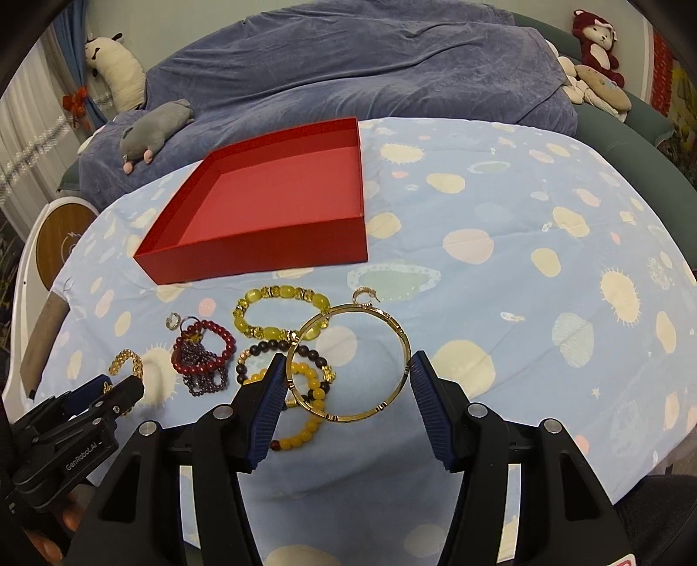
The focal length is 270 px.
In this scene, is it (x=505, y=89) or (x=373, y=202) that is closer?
(x=373, y=202)

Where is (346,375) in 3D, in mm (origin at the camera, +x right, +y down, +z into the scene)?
(-3, 55, 174)

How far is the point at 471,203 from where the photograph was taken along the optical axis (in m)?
0.256

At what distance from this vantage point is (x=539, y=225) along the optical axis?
0.225 m

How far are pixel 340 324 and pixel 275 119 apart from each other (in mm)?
855

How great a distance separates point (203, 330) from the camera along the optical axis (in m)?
0.210

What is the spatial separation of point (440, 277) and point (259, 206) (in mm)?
225

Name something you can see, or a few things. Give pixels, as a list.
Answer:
- thin gold bangle [379,405]

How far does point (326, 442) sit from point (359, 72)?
1.285 meters

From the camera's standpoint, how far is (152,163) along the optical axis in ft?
2.591

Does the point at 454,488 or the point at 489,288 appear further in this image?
the point at 489,288

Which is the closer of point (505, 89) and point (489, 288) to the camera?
point (489, 288)

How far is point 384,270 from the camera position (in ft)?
0.717

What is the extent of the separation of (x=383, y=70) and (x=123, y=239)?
116.1 cm

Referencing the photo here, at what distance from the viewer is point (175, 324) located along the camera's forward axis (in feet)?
0.713

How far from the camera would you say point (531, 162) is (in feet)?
0.986

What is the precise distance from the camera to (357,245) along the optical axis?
21.0 cm

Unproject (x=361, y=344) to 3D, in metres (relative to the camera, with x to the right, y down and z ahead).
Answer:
(0.008, 0.035, 0.185)
